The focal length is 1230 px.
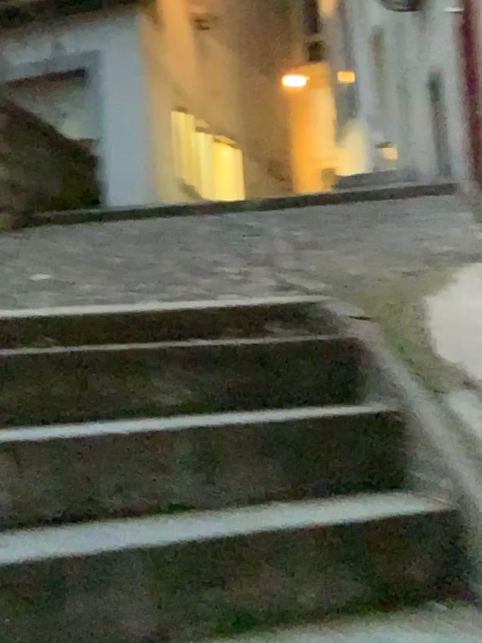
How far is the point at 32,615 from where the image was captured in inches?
79.8

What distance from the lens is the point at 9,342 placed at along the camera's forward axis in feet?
9.46

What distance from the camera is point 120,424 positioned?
266cm

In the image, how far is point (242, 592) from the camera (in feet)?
7.23

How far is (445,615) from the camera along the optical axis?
2.22 metres

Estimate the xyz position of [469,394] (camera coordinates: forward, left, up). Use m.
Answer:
(2.82, -0.51, -0.16)

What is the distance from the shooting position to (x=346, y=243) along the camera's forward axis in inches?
182

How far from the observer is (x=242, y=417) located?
2684 millimetres

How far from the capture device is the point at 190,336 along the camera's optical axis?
3107mm

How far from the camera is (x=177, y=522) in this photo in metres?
2.25
